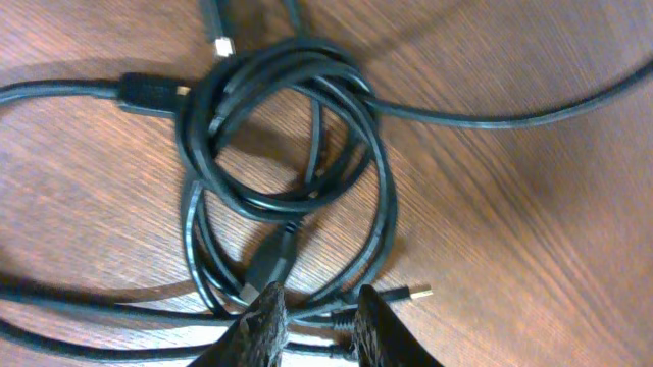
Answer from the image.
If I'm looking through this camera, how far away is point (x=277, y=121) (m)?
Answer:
0.154 m
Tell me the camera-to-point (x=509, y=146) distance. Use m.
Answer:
0.204 m
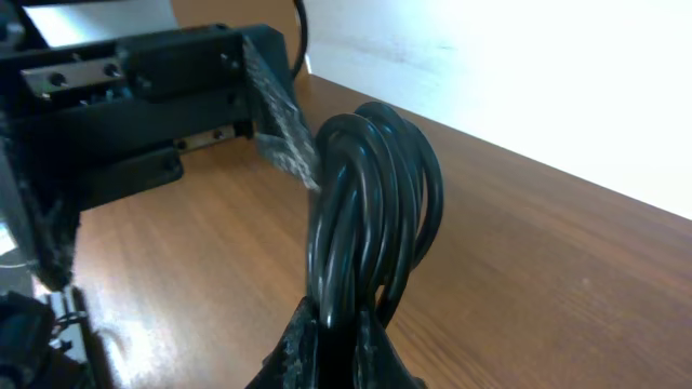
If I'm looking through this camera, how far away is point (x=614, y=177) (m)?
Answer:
0.552 m
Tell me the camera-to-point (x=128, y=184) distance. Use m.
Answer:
0.173 m
